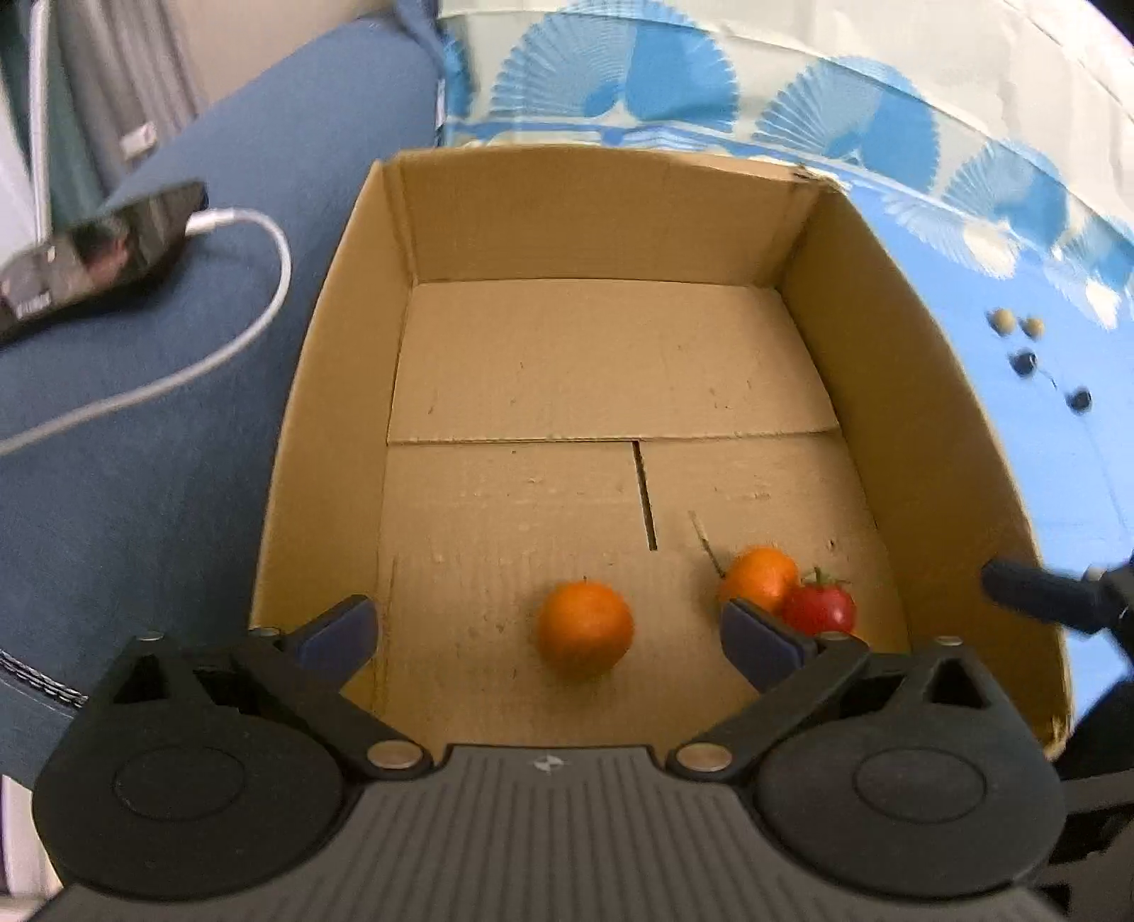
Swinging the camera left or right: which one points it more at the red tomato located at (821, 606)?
right

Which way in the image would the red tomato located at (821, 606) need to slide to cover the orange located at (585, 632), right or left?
left

